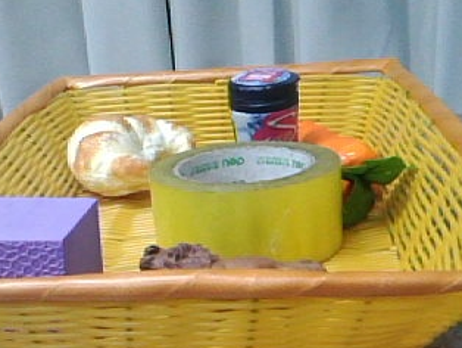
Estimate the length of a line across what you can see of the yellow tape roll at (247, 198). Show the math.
Actual size ≈ 10.4 cm
Opposite edges: (152, 202), (342, 202)
Size in pixels = 342 - 152 = 190 px
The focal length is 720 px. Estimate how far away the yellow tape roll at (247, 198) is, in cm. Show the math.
Depth = focal length · actual size / size in pixels = 720 · 10.4 / 190 = 39.4 cm
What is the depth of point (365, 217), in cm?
45.7
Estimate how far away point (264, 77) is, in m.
0.488
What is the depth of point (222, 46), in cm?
74.2
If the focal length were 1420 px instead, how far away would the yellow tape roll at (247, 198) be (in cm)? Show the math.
Depth = focal length · actual size / size in pixels = 1420 · 10.4 / 190 = 77.7 cm
